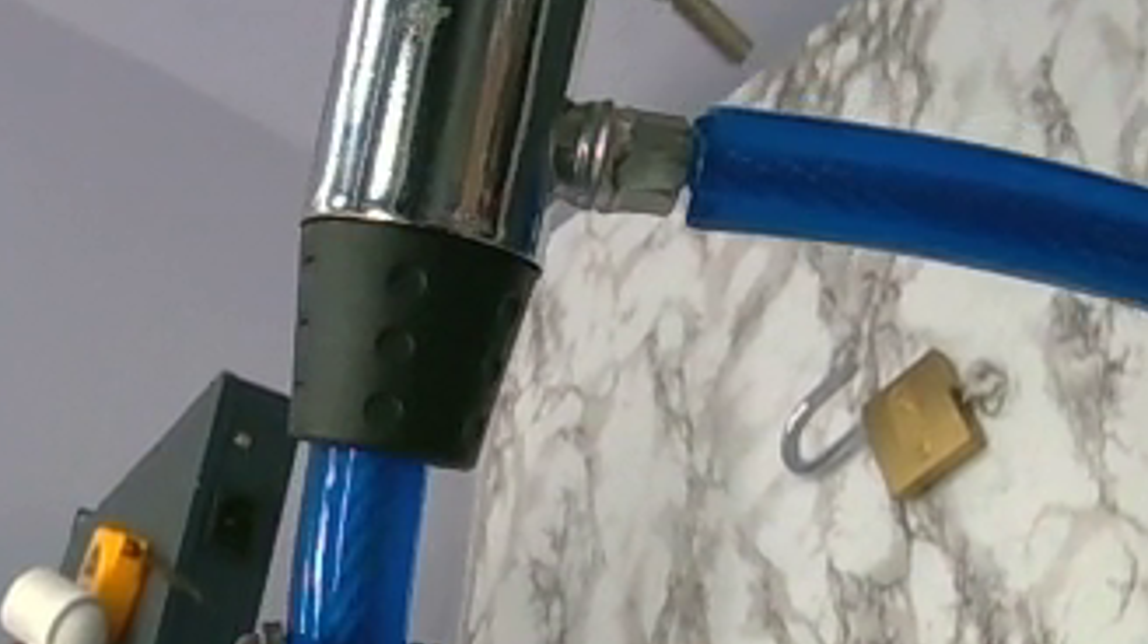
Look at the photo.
width of the brass padlock: 0.05 metres.
the brass padlock distance from viewpoint: 0.69 metres.
